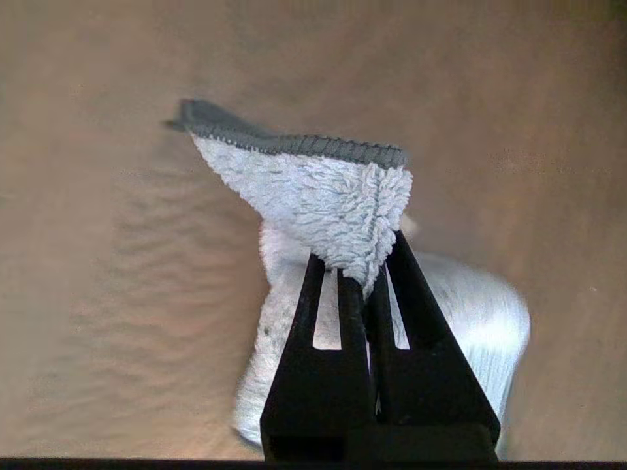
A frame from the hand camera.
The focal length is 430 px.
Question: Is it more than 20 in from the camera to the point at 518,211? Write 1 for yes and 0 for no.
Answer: 0

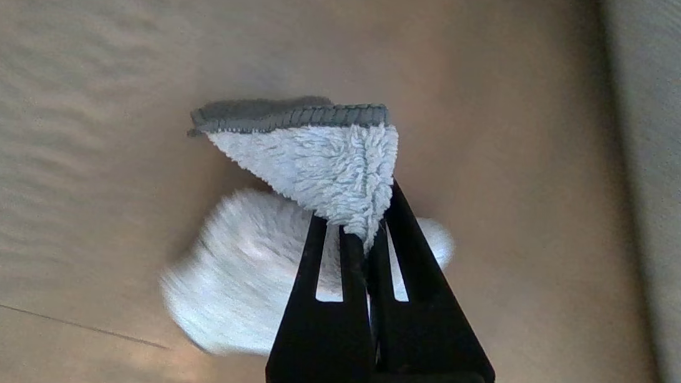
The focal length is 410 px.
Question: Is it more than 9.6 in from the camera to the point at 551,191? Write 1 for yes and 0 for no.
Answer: 1

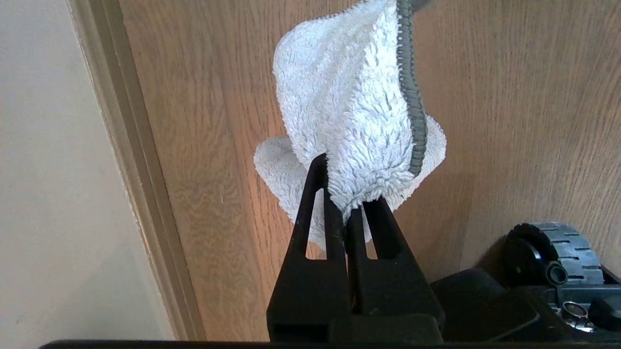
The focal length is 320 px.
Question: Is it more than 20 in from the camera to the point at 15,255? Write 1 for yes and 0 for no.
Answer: 0

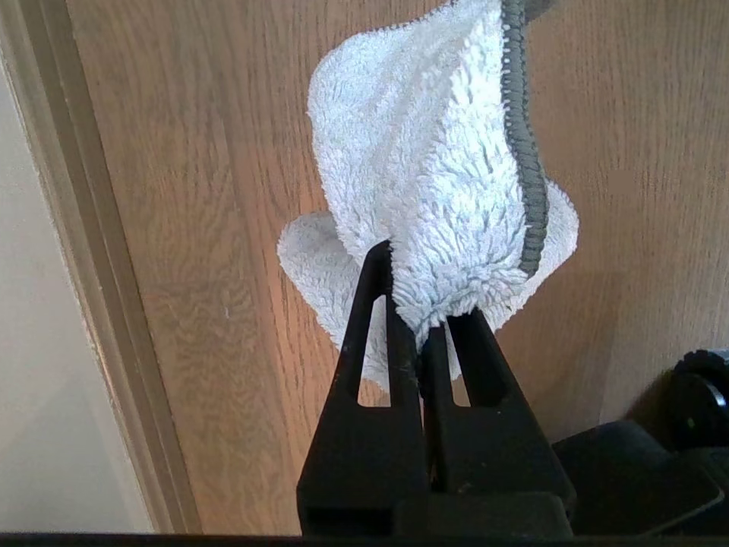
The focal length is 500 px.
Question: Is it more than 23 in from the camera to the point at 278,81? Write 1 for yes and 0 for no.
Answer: 0

